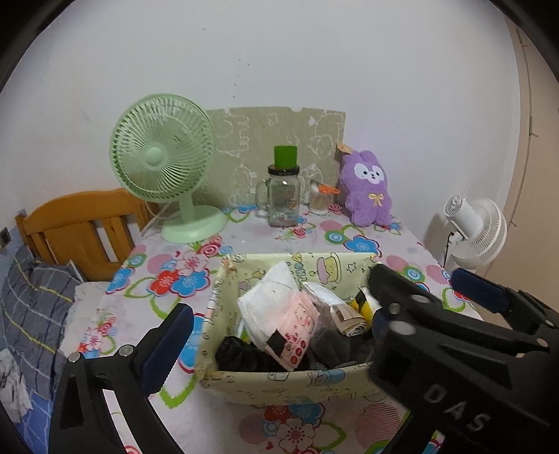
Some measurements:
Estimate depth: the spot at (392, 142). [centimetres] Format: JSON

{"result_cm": 54.7}

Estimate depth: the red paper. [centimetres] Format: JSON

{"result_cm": null}

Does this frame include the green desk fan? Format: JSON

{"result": true}

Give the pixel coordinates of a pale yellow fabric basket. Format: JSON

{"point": [286, 384]}

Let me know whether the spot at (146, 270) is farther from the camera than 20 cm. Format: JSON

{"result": true}

